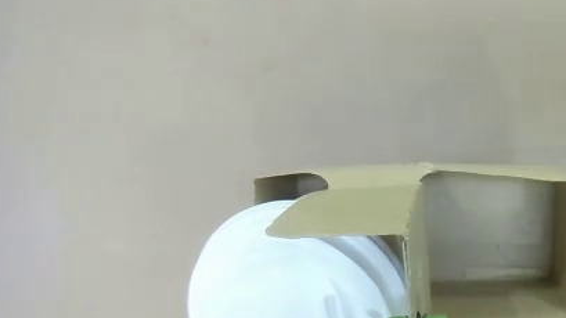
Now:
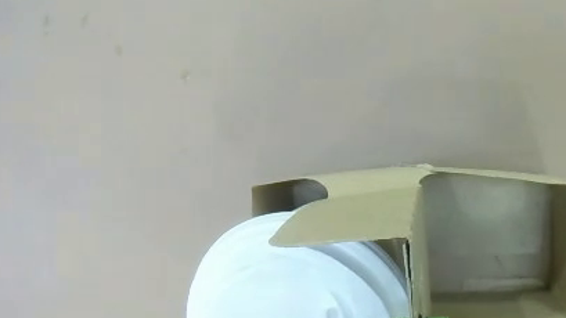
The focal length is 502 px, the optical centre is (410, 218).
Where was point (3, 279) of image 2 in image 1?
[72, 247]
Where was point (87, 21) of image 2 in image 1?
[172, 12]
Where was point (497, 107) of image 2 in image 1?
[537, 105]
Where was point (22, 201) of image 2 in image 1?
[99, 173]
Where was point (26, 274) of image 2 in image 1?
[98, 242]
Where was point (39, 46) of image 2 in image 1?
[121, 32]
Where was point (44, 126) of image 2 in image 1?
[126, 105]
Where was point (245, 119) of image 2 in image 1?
[324, 107]
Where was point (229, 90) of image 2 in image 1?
[310, 81]
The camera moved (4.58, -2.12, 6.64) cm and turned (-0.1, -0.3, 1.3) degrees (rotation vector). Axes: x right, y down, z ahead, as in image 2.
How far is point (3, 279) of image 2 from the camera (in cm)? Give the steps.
In image 1: (72, 247)
Lens distortion: too large to triangulate
Estimated depth ~ 35.5 cm
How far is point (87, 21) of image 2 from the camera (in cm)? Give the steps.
In image 1: (172, 12)
Lens distortion: too large to triangulate
Estimated depth ~ 32.7 cm
